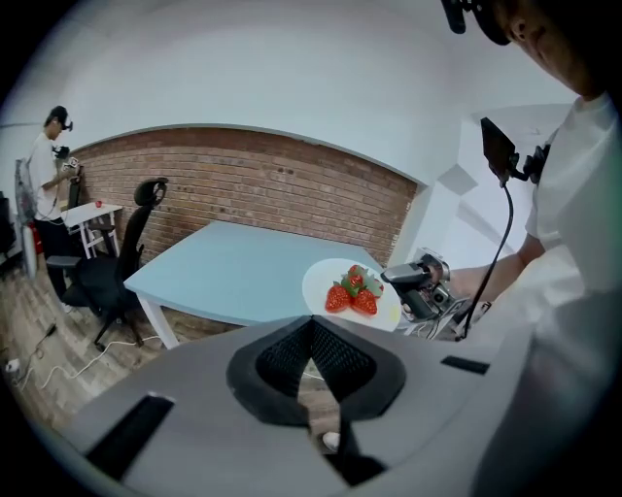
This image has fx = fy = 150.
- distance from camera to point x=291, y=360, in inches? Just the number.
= 3.1
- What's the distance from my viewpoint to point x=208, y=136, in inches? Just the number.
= 30.4
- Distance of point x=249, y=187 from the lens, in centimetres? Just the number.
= 96.1
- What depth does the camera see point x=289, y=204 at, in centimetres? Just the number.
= 103.9
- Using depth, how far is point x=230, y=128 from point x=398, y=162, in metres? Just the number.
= 1.202
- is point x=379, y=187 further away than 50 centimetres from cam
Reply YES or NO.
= YES.
